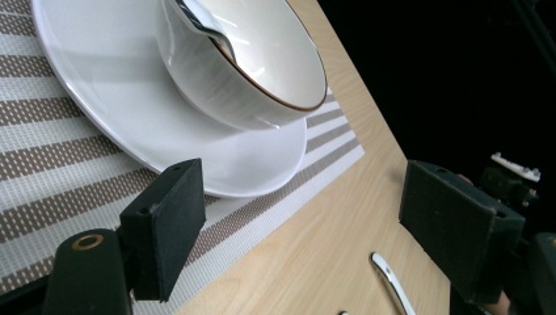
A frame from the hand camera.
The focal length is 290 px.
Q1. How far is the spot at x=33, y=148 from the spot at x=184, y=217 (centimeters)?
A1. I get 9.3 centimeters.

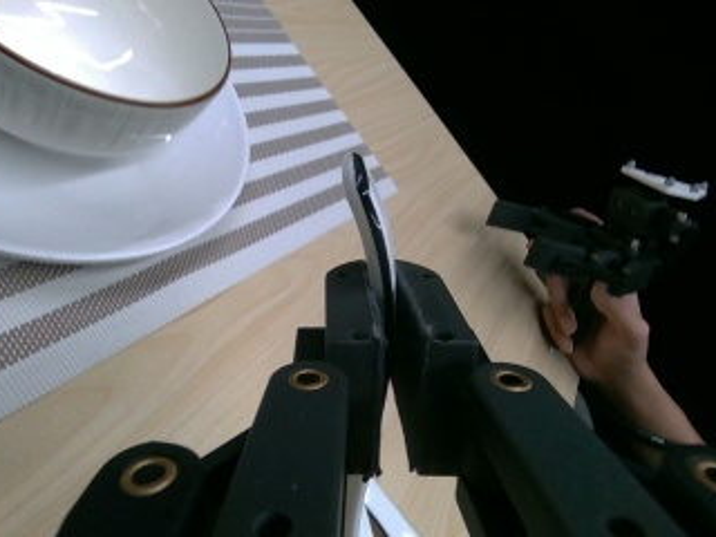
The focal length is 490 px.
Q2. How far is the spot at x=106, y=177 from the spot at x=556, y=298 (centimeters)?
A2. I get 37.2 centimeters.

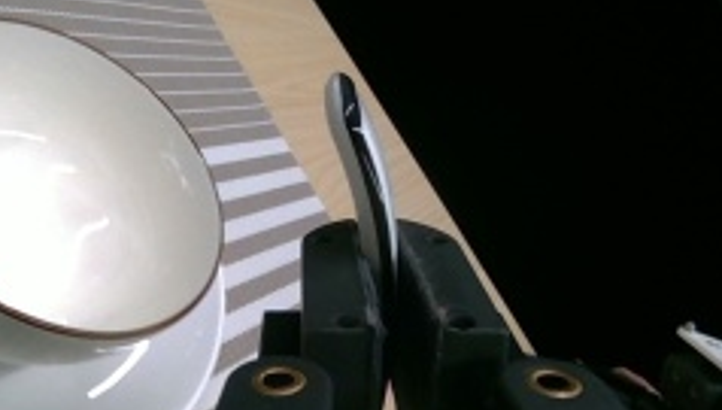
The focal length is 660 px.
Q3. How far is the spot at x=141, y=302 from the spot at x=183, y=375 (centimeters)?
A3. I get 6.5 centimeters.

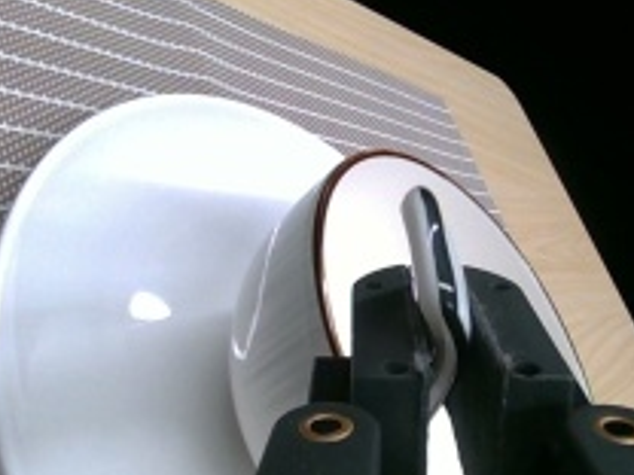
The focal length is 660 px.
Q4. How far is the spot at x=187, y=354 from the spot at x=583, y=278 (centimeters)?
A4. I get 36.8 centimeters.

